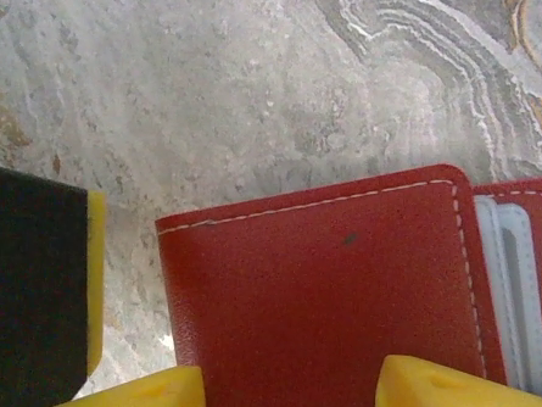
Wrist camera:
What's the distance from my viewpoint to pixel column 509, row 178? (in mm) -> Close to 97 millimetres.
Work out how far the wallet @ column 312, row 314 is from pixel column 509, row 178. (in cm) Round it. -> I get 5 centimetres.
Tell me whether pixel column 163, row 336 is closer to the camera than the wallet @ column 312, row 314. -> No.
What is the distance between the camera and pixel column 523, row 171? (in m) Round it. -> The camera is 0.10 metres from pixel column 523, row 171.
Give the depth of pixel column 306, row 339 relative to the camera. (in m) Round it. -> It's about 0.09 metres away.
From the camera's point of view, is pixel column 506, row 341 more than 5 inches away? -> No.
